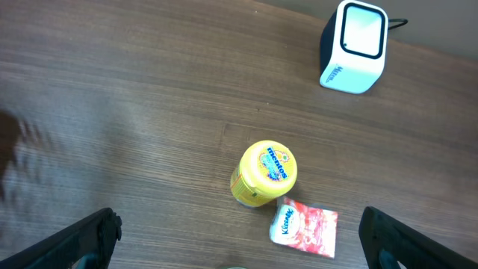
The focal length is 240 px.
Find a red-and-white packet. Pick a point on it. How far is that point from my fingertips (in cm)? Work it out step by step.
Where the fingertips would meet: at (236, 220), depth ≈ 9.5 cm
Red-and-white packet: at (302, 230), depth ≈ 27.5 cm
Ahead = object depth - fingertip depth = 27.5 - 9.5 = 18.0 cm
Right of the fingertips ≈ 7.3 cm
Down from the fingertips ≈ 7.5 cm
Total distance = √(ahead² + right² + down²) = √(18.0² + 7.3² + 7.5²) = 20.8 cm
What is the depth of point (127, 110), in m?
0.330
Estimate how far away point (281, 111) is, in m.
0.377
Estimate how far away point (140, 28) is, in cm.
39.3
